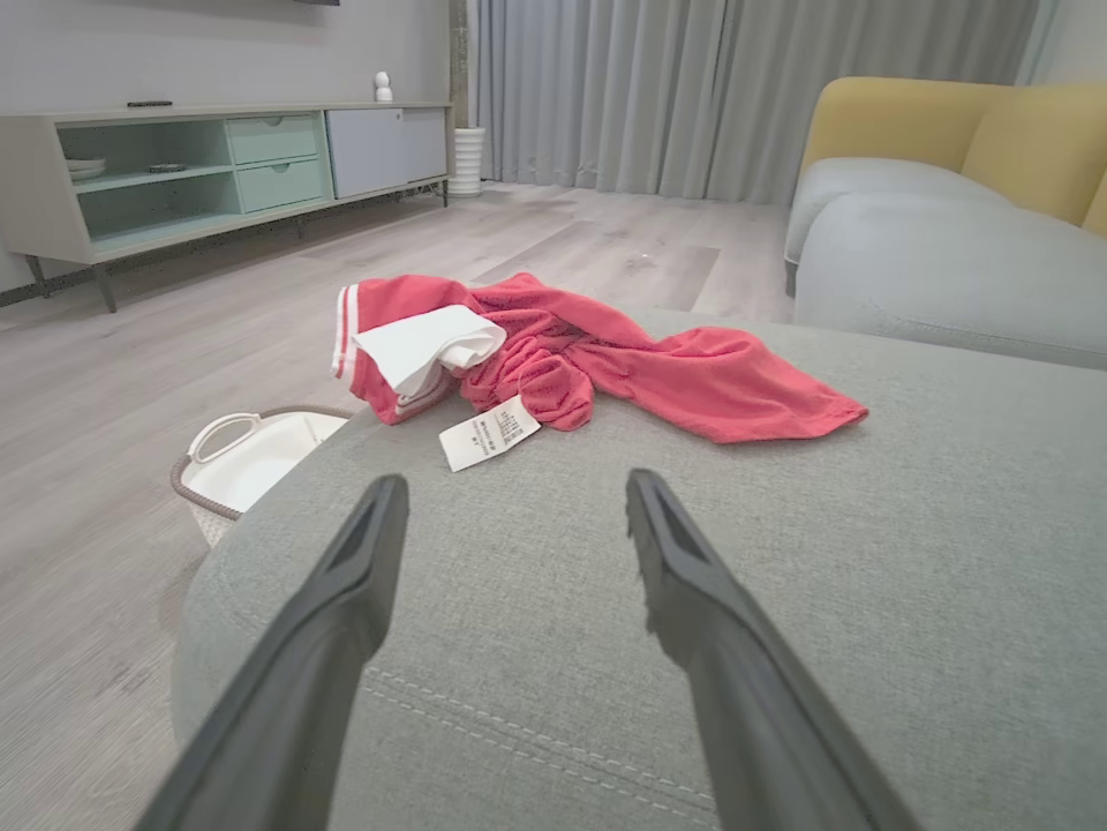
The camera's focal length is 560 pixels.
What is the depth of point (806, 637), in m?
0.227
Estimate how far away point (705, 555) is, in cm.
8.2
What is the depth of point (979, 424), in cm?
34.1
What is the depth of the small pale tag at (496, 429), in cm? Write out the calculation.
Real size ~ 5.6 cm
Edge pixels: (447, 454), (528, 414)
Apparent size = sqrt((528 - 447)**2 + (454 - 414)**2) = 90 px
Distance from the camera = focal length * real size / apparent size = 560 * 5.6 / 90 = 34.8 cm
